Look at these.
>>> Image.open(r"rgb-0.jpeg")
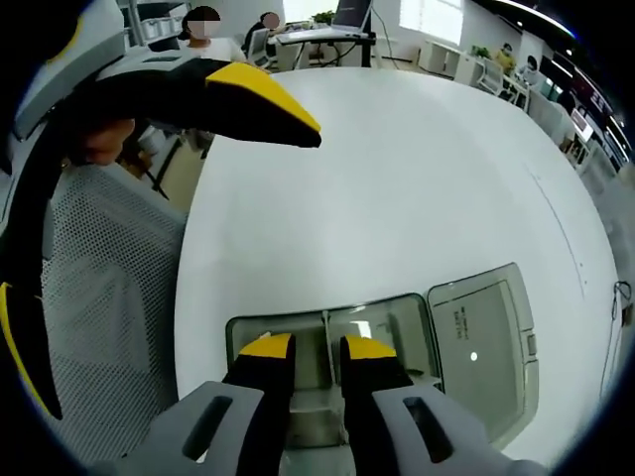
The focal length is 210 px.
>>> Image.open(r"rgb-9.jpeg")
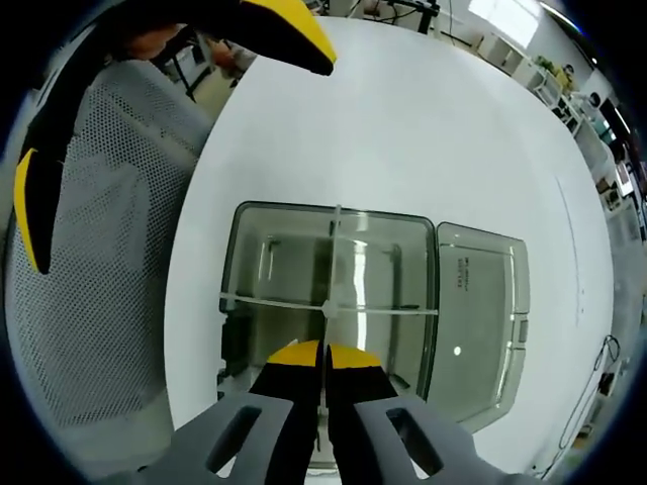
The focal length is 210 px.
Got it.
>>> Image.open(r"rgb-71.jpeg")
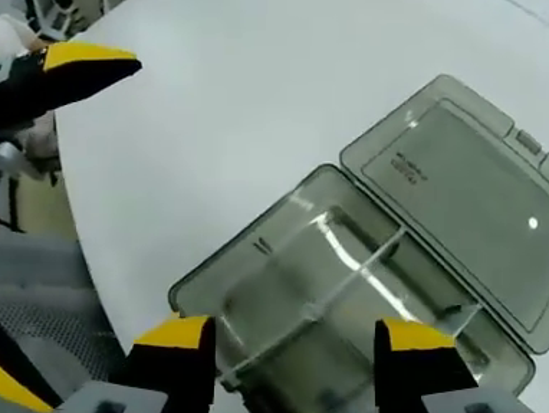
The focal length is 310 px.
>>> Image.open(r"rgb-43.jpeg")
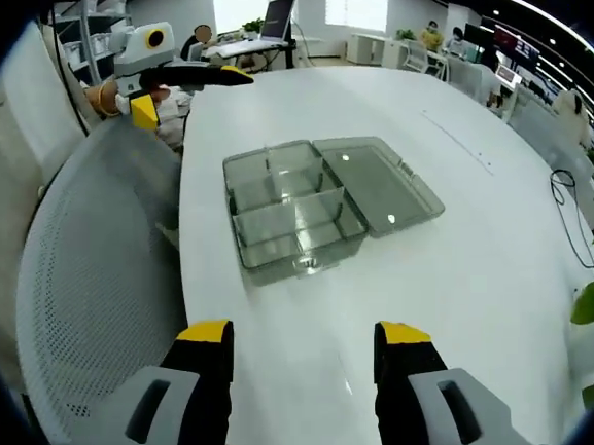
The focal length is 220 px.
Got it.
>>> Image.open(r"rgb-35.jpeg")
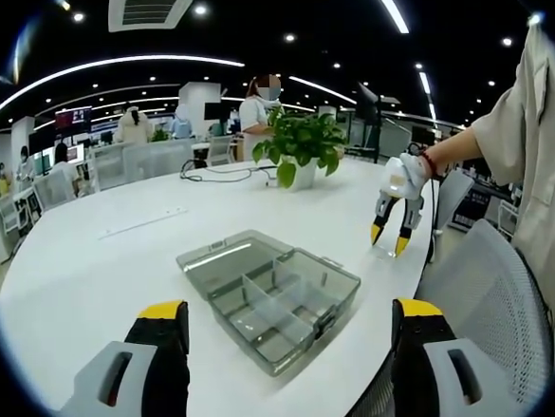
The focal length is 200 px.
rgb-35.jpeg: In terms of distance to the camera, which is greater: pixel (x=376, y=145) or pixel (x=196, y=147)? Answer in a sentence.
As for pixel (x=376, y=145) and pixel (x=196, y=147), the farther away is pixel (x=196, y=147).
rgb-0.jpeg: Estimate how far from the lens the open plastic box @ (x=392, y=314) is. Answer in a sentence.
In camera coordinates, the open plastic box @ (x=392, y=314) has a depth of 14.7 cm.
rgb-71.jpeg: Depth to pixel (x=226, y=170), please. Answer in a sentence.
Pixel (x=226, y=170) appears at a camera distance of 23.2 cm.
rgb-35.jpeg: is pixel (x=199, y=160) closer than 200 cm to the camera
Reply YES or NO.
NO
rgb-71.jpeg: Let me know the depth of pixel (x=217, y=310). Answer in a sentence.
In camera coordinates, pixel (x=217, y=310) has a depth of 18.9 cm.
